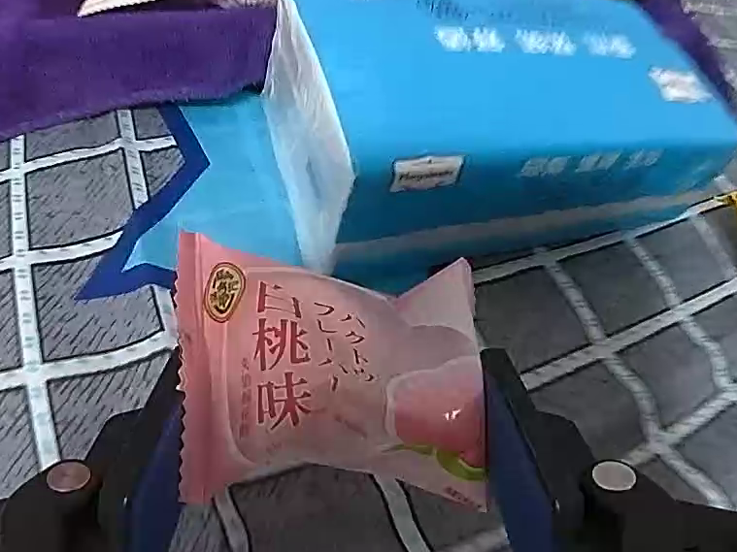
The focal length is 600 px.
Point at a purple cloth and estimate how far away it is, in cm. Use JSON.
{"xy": [12, 62], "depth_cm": 18.1}
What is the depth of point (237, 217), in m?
0.188
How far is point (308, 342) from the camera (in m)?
0.106
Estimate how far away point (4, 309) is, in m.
0.152
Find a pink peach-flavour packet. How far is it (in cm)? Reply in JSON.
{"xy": [298, 365], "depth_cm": 10.3}
